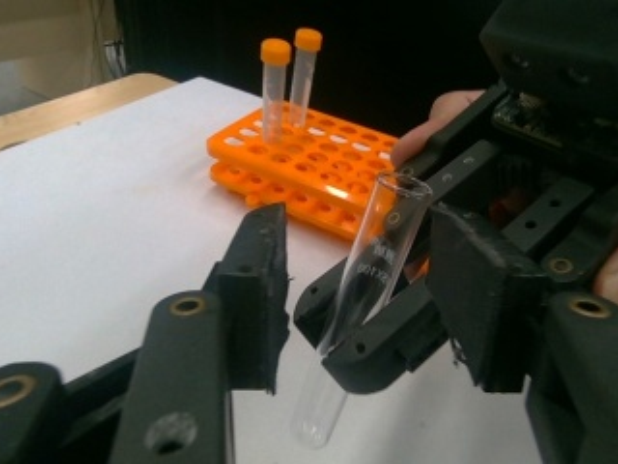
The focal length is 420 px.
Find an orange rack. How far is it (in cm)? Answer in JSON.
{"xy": [311, 171], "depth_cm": 33.7}
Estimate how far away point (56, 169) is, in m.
0.366
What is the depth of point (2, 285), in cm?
26.2
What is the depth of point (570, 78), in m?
0.122
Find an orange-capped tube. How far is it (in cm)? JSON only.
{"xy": [275, 49], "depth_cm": 29.6}
